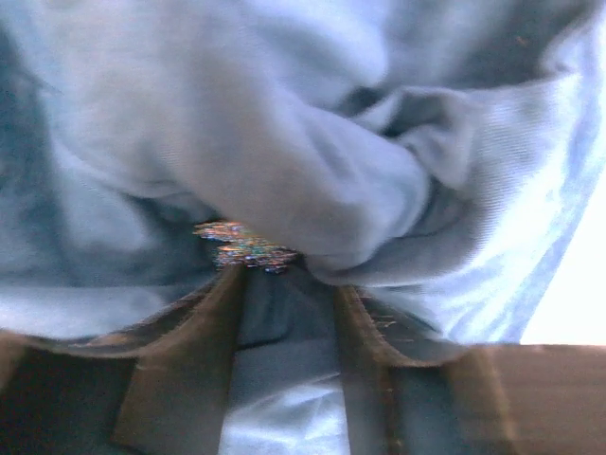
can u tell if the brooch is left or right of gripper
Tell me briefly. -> left
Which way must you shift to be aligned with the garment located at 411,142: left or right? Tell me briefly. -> Looks like right.
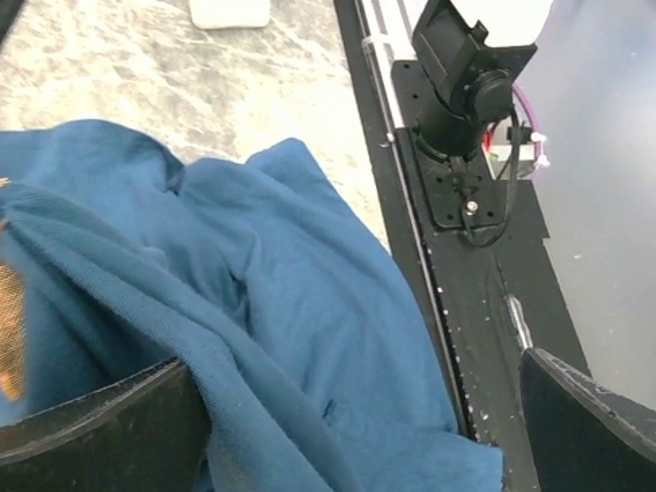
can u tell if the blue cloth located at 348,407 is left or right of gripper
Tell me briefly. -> left
